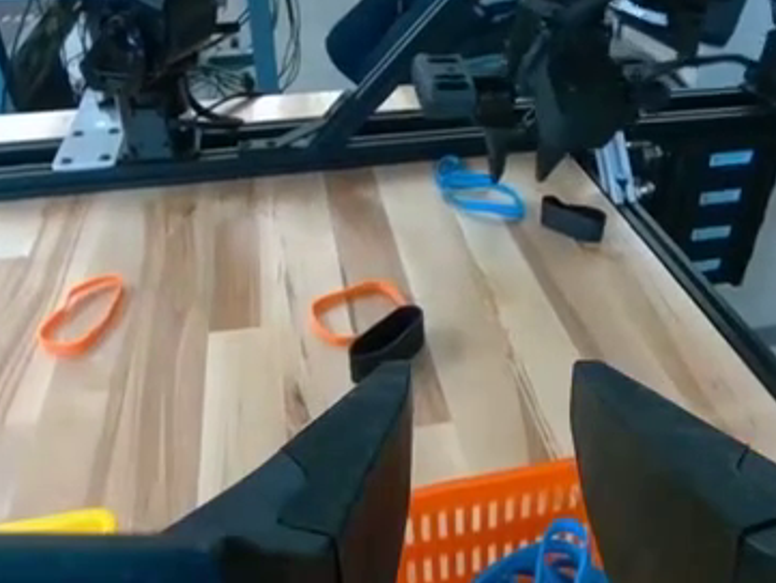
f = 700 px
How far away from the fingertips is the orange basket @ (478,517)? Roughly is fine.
Roughly 19 cm.

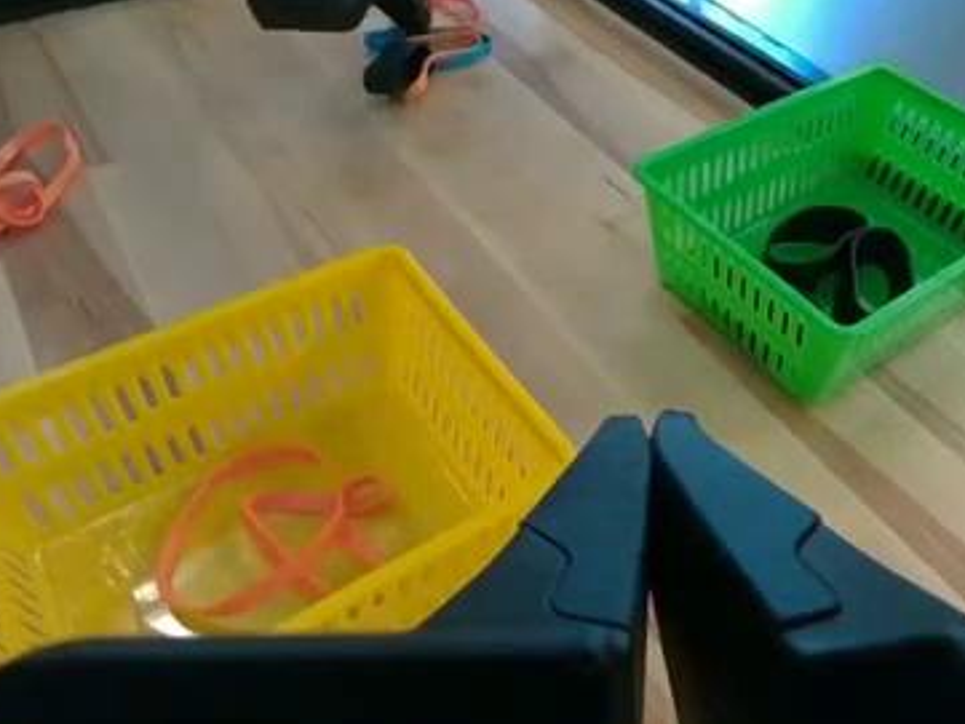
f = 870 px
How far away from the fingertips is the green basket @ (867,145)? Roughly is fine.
Roughly 34 cm.

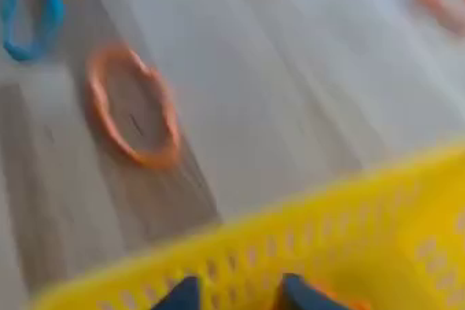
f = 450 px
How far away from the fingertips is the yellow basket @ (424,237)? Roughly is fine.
Roughly 10 cm.

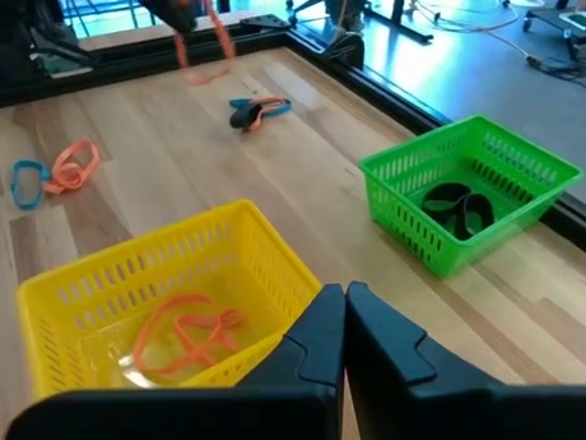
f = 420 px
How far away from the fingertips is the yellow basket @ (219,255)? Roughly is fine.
Roughly 21 cm.

